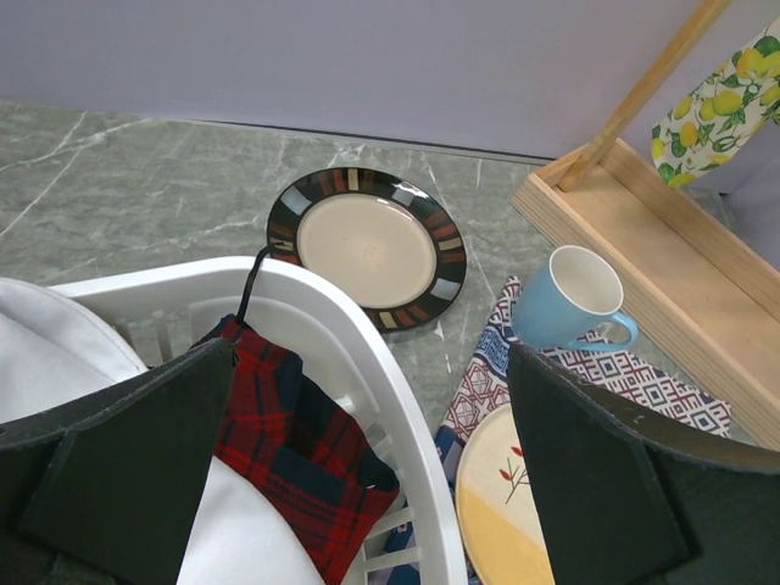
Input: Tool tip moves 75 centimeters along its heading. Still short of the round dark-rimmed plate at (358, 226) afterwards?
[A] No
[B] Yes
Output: [A]
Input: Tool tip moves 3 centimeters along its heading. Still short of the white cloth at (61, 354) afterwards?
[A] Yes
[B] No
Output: [A]
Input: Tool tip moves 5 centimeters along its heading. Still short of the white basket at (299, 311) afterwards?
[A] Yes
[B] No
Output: [A]
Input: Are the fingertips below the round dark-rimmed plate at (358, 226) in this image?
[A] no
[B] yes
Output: [B]
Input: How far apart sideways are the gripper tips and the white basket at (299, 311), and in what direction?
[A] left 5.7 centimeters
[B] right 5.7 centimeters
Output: [A]
